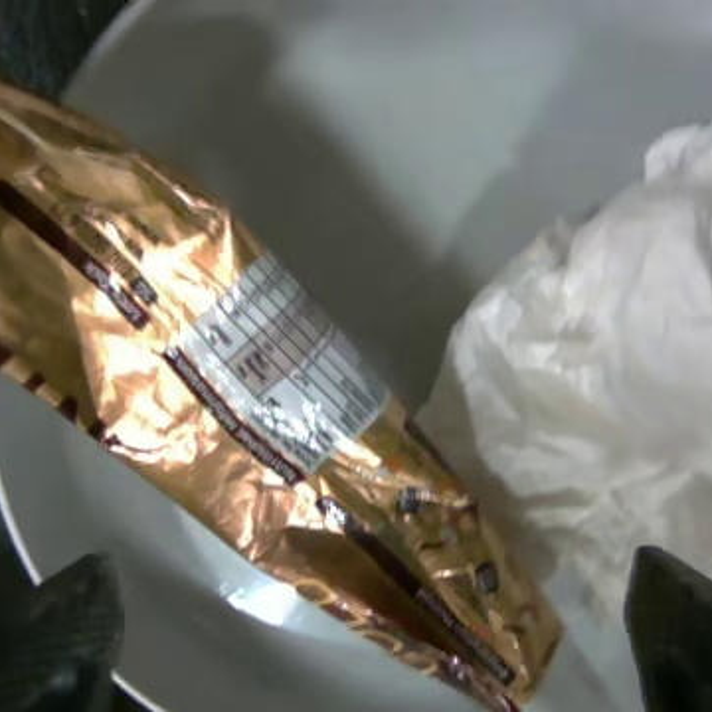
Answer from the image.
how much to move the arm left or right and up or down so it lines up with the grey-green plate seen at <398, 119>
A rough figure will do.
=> right 0 cm; up 6 cm
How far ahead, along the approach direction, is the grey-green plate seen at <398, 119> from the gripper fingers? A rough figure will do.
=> 6 cm
